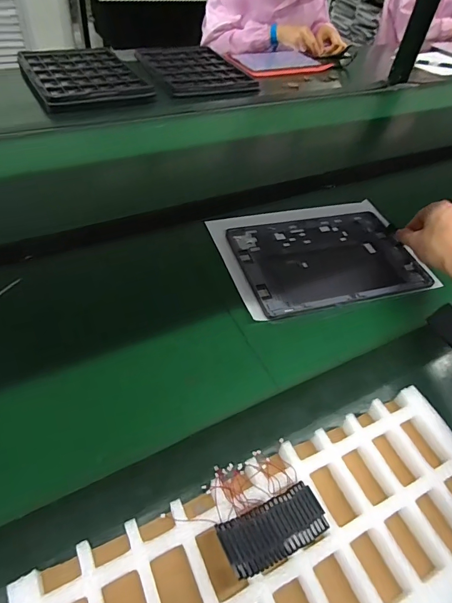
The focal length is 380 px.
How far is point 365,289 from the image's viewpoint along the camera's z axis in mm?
513

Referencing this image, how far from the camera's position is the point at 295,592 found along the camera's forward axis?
284mm

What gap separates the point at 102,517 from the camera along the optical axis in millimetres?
308

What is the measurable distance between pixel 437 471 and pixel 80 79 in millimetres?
944

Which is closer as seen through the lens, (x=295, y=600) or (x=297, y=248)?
(x=295, y=600)

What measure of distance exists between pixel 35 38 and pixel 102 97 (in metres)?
1.616

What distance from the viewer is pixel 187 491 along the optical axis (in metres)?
0.329

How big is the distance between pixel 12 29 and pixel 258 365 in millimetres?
2281

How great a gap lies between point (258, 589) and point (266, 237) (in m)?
0.416

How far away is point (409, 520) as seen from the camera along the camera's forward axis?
12.55 inches

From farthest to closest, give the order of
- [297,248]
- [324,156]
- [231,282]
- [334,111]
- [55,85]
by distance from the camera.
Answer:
1. [324,156]
2. [334,111]
3. [55,85]
4. [297,248]
5. [231,282]

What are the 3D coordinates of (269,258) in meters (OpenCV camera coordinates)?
(0.061, -0.059, 0.533)

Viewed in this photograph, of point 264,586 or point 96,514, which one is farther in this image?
point 96,514

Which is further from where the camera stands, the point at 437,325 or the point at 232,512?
the point at 437,325

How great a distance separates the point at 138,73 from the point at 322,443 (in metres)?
0.878

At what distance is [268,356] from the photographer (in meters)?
0.433

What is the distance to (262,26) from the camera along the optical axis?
112.4 centimetres

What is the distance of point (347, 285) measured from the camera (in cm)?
51.5

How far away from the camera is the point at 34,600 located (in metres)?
0.247

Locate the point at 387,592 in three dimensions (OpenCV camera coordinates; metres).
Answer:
(0.124, 0.224, 0.296)

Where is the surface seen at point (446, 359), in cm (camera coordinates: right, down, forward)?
(24.0, 6.4, 41.8)

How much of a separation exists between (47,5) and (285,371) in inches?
90.96

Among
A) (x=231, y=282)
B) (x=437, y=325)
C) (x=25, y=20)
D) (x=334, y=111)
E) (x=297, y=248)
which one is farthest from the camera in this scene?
(x=25, y=20)
